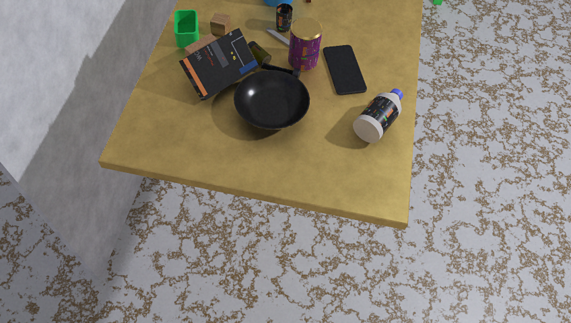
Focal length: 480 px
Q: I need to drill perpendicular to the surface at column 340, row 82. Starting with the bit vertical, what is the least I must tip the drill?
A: 0°.
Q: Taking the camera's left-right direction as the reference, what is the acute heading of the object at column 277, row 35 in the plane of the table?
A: 42°.
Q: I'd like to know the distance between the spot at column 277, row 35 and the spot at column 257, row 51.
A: 4 inches.
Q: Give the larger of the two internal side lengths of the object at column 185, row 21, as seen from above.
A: 3 inches.
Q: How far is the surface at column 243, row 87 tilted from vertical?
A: 35°.
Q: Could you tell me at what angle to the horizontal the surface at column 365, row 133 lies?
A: 90°.
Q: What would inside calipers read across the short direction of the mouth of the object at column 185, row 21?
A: 2 inches.
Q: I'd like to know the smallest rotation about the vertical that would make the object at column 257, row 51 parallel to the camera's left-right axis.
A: 48°.
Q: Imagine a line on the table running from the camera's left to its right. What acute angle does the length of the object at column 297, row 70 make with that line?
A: 17°.
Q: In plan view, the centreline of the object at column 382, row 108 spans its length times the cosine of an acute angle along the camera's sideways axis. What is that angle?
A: 53°.
